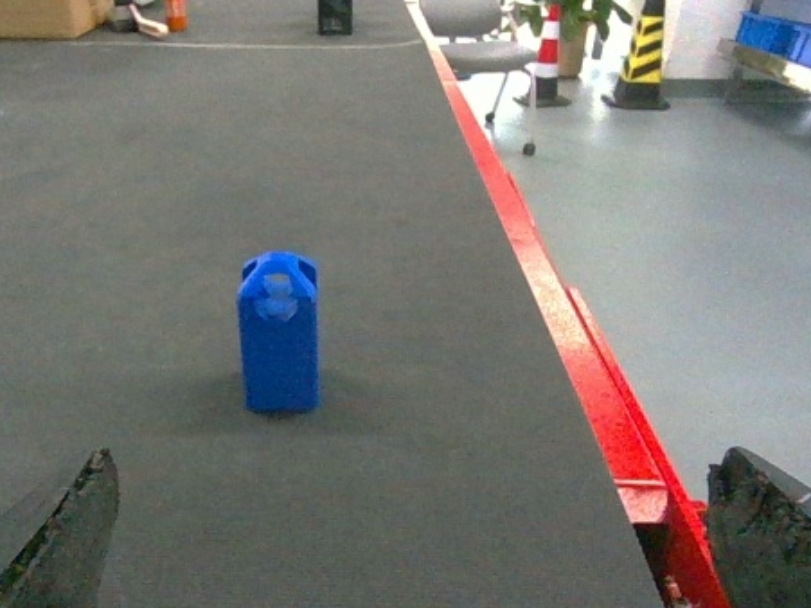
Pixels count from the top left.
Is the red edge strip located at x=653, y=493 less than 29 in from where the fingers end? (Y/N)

Y

